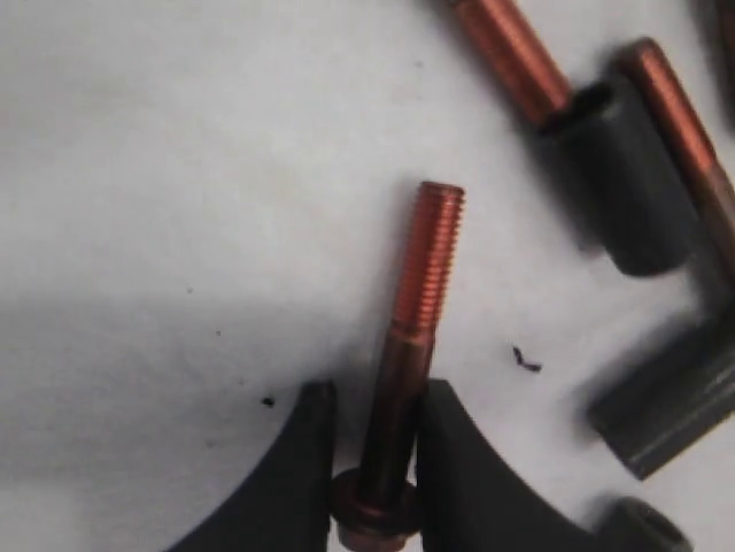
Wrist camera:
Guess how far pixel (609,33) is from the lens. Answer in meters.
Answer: About 0.106 meters
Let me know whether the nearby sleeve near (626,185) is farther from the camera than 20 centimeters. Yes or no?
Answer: No
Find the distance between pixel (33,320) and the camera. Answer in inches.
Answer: About 4.1 inches
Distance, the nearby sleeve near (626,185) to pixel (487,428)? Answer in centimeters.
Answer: About 6.2 centimeters
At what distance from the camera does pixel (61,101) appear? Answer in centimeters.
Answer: About 9.5 centimeters
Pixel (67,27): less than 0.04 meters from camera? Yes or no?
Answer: No
